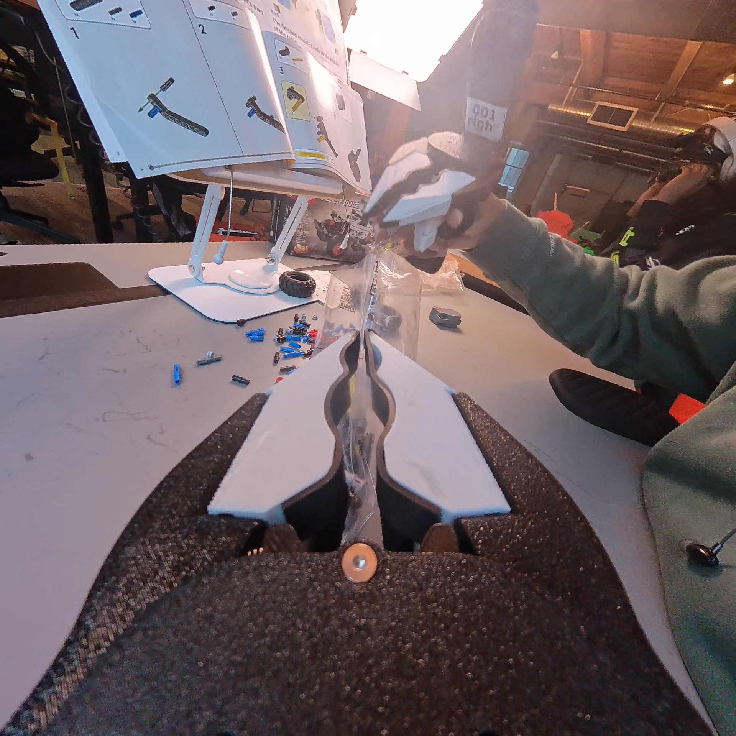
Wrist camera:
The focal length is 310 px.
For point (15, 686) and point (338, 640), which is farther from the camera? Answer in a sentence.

From the camera's viewpoint, the farther of point (15, 686) and point (338, 640) is point (15, 686).

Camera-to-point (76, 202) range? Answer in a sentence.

Point (76, 202) lies at roughly 2.449 meters from the camera.

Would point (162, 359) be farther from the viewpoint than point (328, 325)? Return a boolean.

true

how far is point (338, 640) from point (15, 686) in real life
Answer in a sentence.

Measured point to point, point (15, 686) and point (338, 640) are 0.177 meters apart.

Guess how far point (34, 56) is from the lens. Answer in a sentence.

From the viewpoint of this photo, point (34, 56) is 1.428 meters away.

